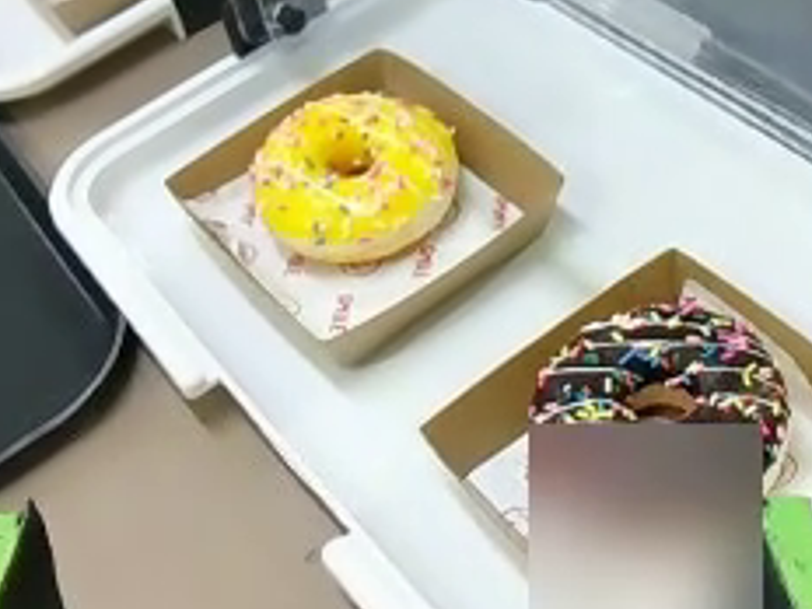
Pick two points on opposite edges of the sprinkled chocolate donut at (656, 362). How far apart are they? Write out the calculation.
Actual size ≈ 8.2 cm
Opposite edges: (565, 349), (785, 392)
Apparent size = √((785 − 565)² + (392 − 349)²) = 224 px
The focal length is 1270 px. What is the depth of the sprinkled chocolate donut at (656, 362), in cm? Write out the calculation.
Depth = focal length × actual size / apparent size = 1270 × 8.2 / 224 = 46.5 cm
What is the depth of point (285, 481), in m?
0.488
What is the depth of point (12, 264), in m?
0.600
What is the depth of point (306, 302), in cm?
54.6
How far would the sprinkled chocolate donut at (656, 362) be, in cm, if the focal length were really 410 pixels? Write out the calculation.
Depth = focal length × actual size / apparent size = 410 × 8.2 / 224 = 15.0 cm
